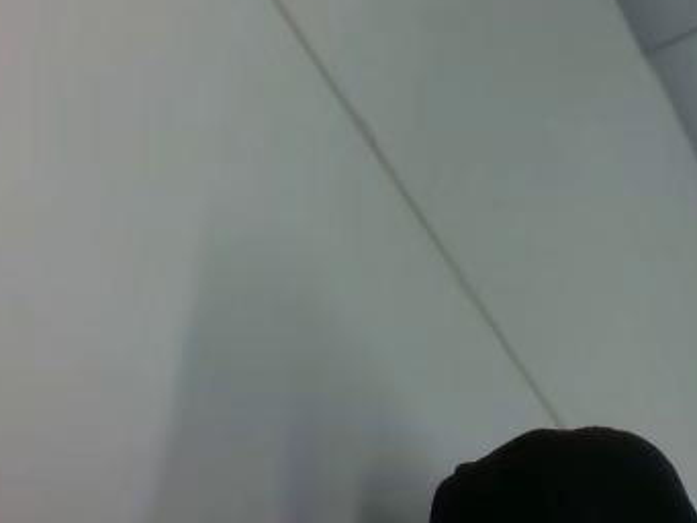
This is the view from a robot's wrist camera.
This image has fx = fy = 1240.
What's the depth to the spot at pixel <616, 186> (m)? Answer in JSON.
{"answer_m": 0.642}
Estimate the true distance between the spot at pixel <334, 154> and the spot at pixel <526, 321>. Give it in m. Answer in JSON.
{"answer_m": 0.124}
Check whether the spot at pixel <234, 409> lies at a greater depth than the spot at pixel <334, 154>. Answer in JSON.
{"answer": false}
